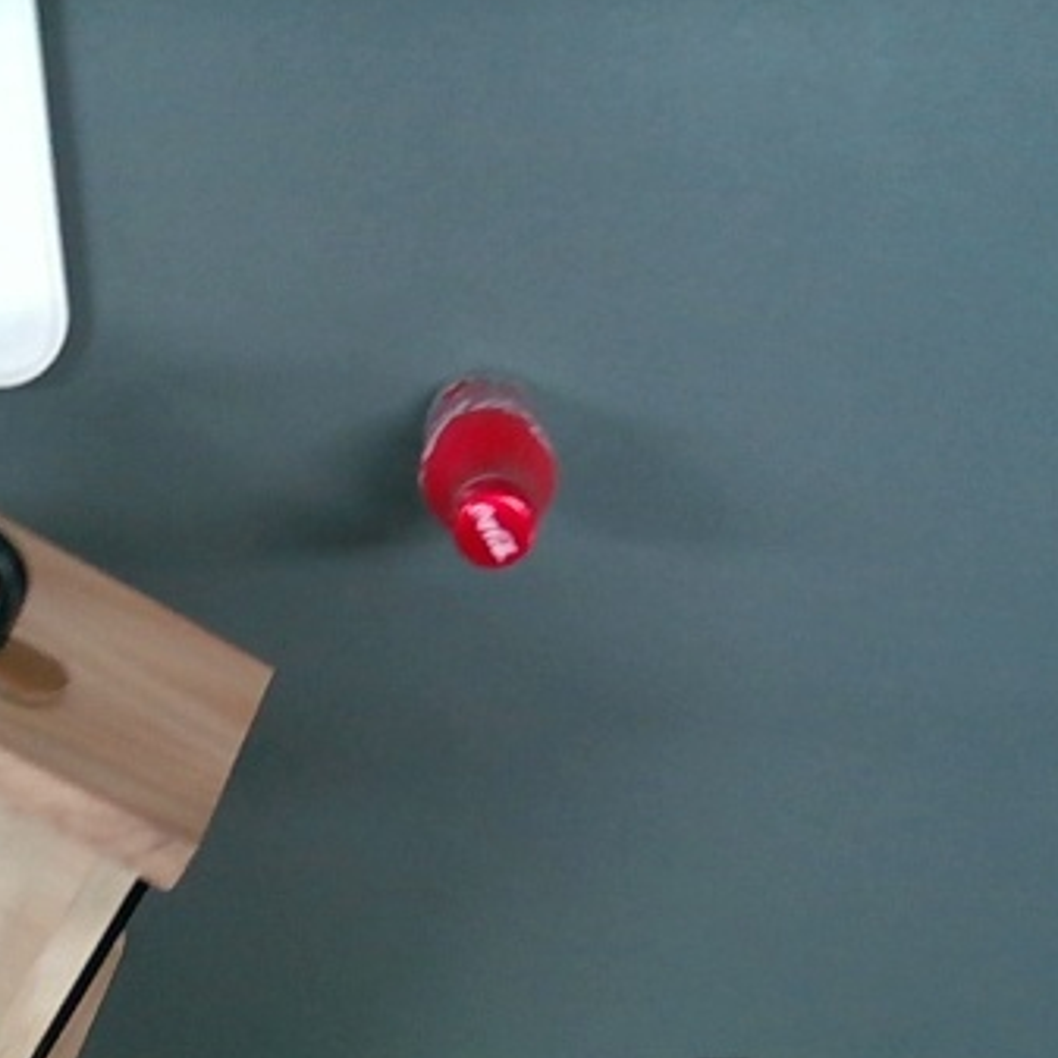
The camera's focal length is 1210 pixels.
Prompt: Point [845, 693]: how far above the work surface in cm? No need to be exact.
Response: 0 cm

